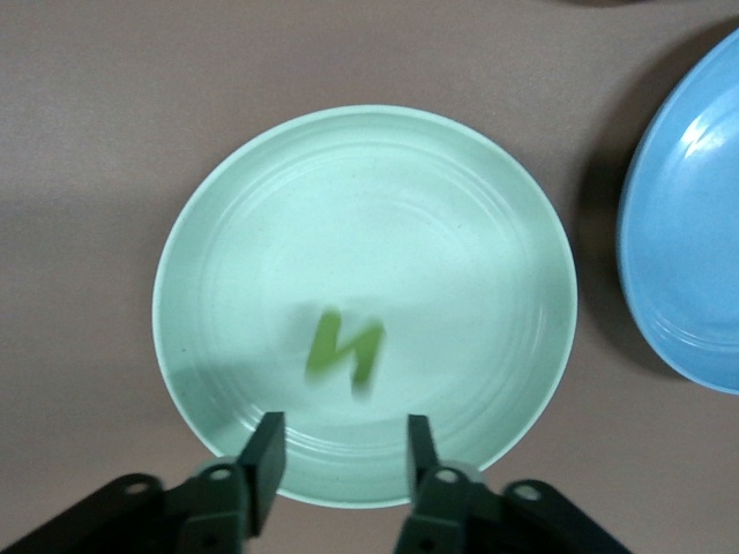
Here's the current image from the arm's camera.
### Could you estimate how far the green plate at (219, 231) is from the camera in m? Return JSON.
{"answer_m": 0.207}

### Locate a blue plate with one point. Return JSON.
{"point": [693, 231]}

